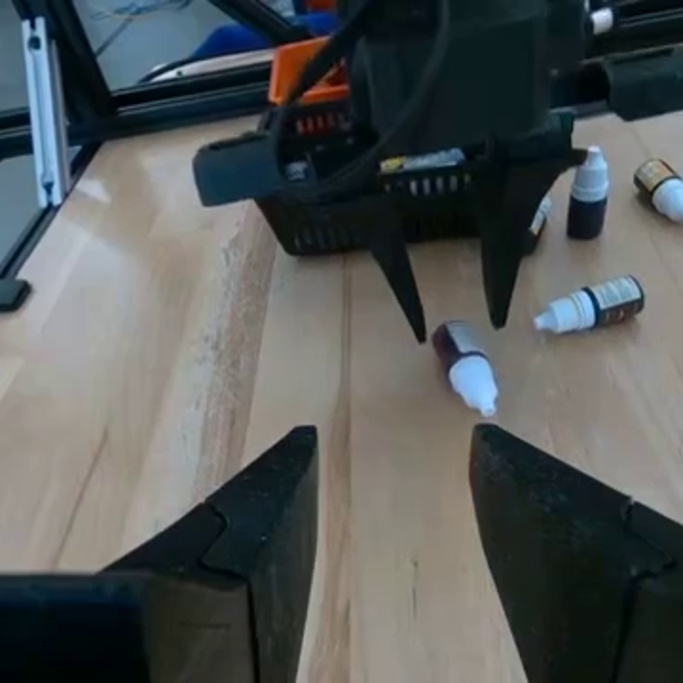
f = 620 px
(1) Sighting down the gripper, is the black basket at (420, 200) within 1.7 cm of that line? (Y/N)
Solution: N.
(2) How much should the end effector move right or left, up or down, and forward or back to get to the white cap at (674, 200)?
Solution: 17.1 cm right, then 1.3 cm up, then 23.7 cm forward.
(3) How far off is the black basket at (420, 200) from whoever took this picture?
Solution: About 33.4 cm.
